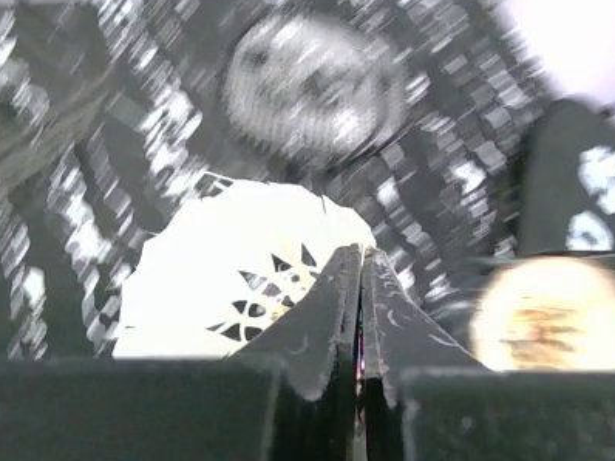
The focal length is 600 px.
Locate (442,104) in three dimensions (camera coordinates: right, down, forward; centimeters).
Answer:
(18.4, -17.1, 79.5)

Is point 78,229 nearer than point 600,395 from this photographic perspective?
No

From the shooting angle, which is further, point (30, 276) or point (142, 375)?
point (30, 276)

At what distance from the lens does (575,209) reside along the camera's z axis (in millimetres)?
752

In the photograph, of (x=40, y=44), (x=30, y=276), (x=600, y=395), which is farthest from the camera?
(x=40, y=44)

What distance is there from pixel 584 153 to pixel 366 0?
15.00 inches

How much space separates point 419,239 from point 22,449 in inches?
25.88

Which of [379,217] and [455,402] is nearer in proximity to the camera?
[455,402]

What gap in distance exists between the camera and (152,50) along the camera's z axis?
2.254ft

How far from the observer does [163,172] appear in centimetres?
61.9

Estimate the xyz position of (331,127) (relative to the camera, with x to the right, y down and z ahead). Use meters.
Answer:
(0.029, -0.122, 0.708)

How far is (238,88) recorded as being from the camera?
694mm

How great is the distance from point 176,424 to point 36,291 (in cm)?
54.4

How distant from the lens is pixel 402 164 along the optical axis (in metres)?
0.720

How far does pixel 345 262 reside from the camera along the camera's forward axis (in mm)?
131

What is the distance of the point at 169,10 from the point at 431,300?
1.514 ft

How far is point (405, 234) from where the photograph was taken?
0.671 meters

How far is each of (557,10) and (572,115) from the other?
23.0cm

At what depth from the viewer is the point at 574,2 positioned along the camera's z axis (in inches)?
35.60

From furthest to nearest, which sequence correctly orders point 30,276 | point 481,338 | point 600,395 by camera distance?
point 30,276, point 481,338, point 600,395

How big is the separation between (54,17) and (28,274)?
30.4cm

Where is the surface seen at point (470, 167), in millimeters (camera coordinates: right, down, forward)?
(209, -80, 752)

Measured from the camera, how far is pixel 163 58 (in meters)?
0.687
